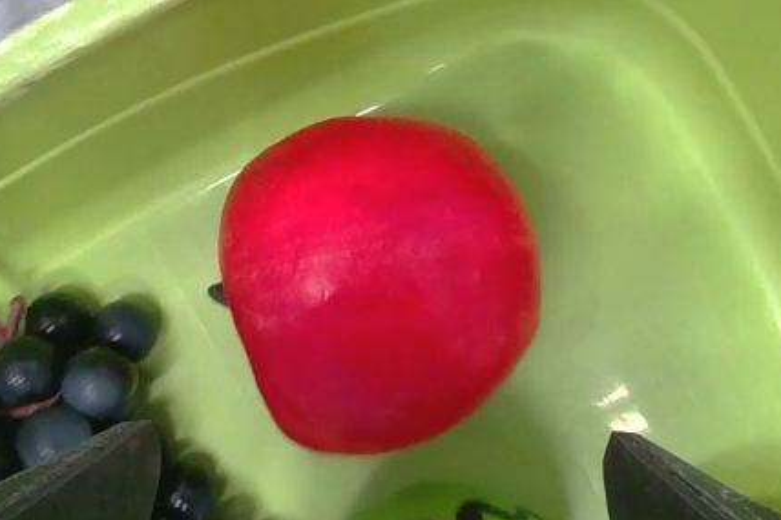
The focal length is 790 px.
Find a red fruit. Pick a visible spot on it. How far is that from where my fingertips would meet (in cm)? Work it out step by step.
Where the fingertips would meet: at (379, 446), depth ≈ 14.9 cm
Red fruit: at (378, 247), depth ≈ 15.5 cm
Forward = object depth − fingertip depth = 15.5 − 14.9 = 0.6 cm
Right of the fingertips ≈ -0.1 cm
Down from the fingertips ≈ -3.8 cm
Straight-line distance = √(forward² + right² + down²) = √(0.6² + (-0.1)² + (-3.8)²) = 3.8 cm
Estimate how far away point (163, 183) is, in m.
0.220
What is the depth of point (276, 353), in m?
0.160
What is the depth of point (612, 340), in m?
0.229
